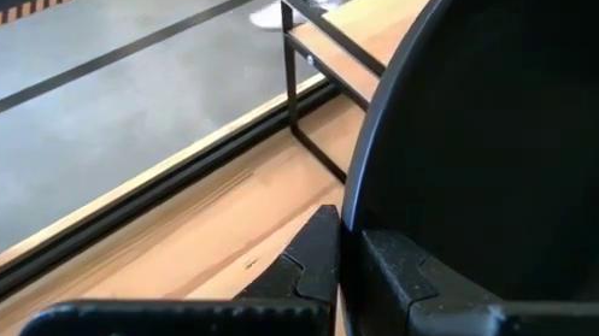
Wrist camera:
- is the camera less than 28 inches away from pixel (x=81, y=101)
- no
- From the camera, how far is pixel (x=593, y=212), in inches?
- about 6.0 inches
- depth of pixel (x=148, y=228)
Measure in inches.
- about 15.3 inches
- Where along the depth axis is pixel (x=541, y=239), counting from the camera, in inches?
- about 5.7 inches
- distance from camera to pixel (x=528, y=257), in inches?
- about 5.7 inches
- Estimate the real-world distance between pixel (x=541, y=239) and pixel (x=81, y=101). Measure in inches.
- about 71.6 inches
